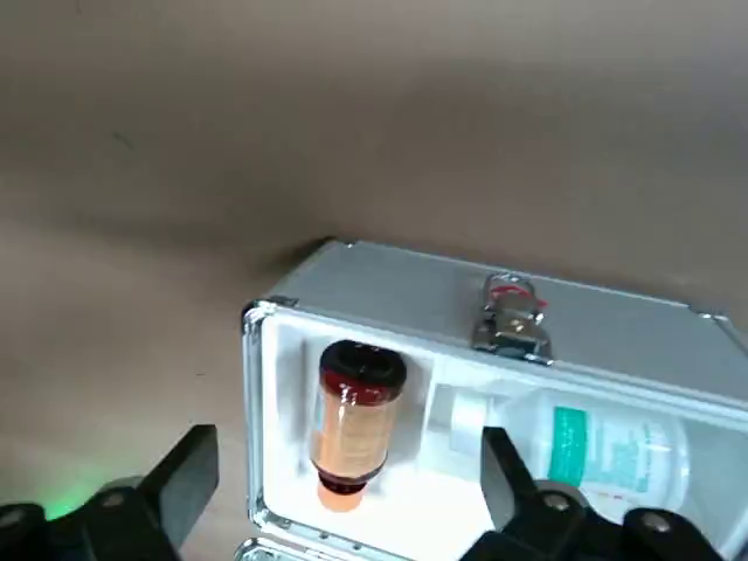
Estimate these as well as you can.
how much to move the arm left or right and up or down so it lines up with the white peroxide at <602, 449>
Right 10.5 cm, down 2.4 cm
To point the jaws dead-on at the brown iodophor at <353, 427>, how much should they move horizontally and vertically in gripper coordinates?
Left 0.4 cm, down 2.6 cm
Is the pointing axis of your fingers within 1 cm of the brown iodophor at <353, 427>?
No
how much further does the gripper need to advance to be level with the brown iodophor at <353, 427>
6.2 cm
